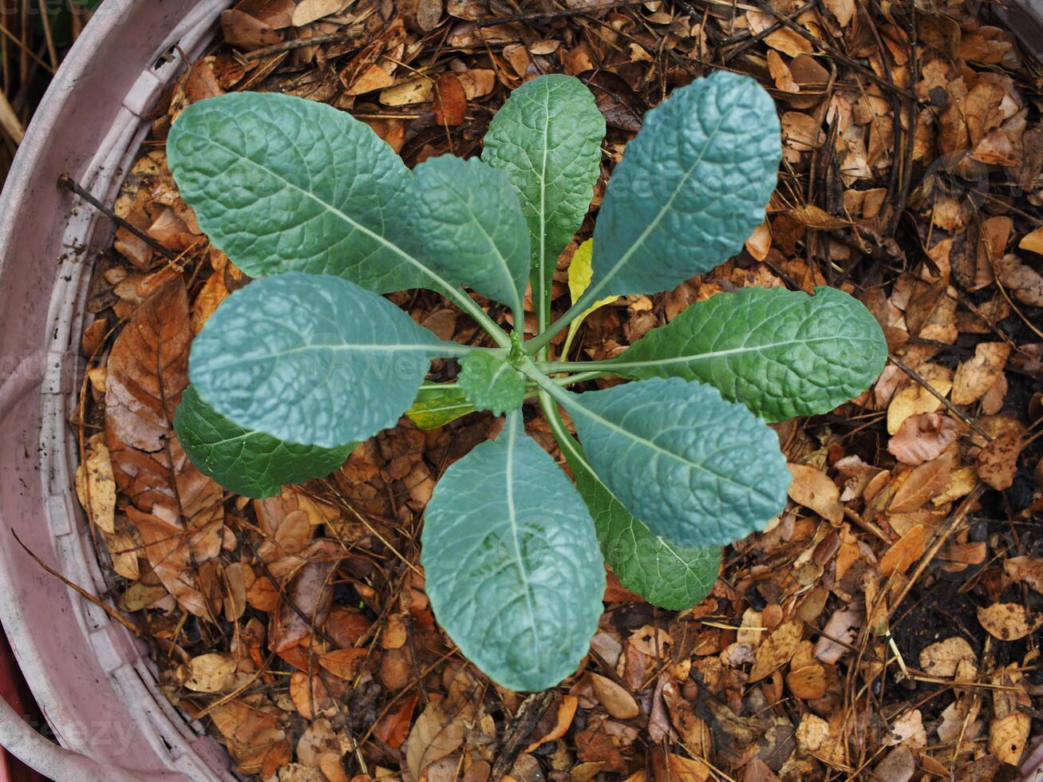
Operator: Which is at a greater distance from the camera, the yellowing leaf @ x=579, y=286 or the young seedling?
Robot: the yellowing leaf
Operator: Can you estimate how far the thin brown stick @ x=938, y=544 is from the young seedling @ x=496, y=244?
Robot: 25.1 cm
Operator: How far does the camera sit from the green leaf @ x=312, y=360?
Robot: 34.3 cm
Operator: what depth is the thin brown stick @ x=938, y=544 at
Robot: 49.7 cm
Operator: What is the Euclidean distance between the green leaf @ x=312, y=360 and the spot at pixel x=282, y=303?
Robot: 1.9 cm
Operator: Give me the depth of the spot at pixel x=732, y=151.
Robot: 35.7 cm
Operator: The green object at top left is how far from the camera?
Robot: 38.2 cm
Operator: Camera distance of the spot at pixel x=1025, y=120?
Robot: 49.7 cm
